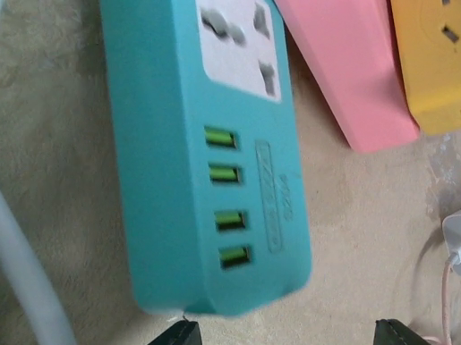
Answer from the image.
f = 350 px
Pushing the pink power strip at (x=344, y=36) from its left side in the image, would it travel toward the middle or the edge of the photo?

the edge

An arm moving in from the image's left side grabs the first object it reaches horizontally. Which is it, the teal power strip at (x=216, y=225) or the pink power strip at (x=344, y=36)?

the teal power strip

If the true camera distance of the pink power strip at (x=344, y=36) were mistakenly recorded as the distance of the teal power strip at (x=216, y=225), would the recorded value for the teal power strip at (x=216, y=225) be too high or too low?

too high

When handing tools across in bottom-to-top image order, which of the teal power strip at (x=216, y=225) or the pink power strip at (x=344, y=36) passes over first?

the teal power strip

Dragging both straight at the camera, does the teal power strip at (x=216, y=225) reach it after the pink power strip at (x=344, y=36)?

no

